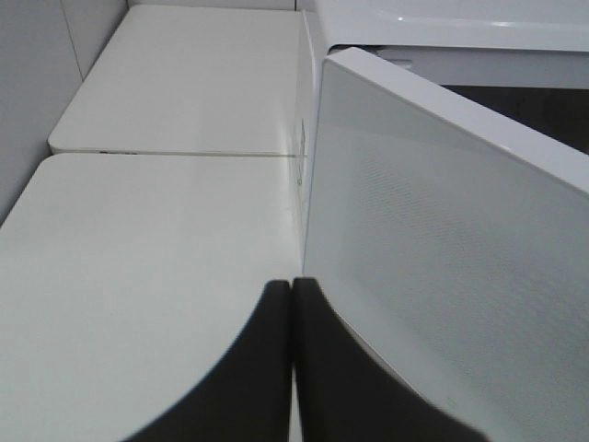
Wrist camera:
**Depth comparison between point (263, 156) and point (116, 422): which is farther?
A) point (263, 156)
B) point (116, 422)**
A)

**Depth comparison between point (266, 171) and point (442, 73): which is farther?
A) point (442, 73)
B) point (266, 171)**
B)

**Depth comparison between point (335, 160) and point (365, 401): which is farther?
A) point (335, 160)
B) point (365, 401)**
A)

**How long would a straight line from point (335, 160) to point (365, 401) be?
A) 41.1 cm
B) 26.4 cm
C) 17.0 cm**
B)

